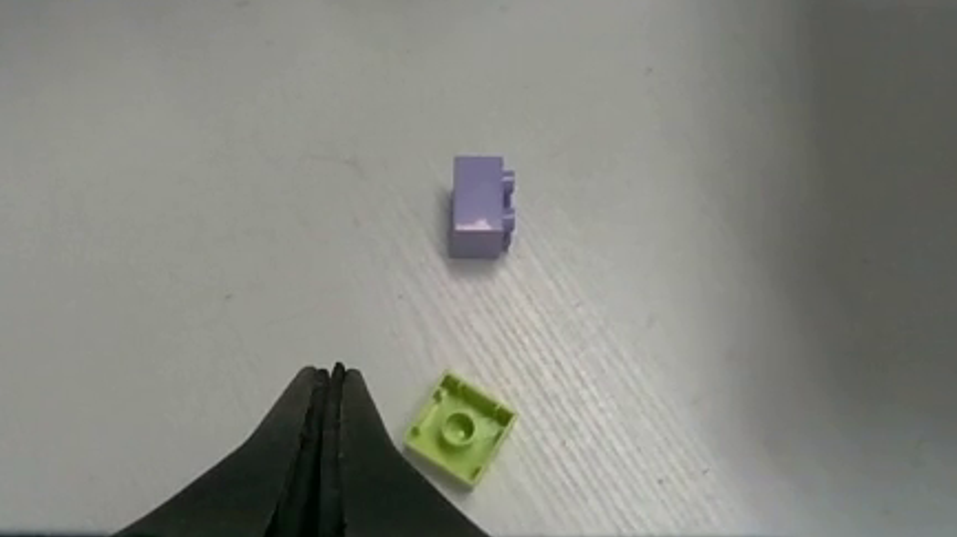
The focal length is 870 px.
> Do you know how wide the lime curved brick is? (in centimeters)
3.2
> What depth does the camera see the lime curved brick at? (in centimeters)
33.2
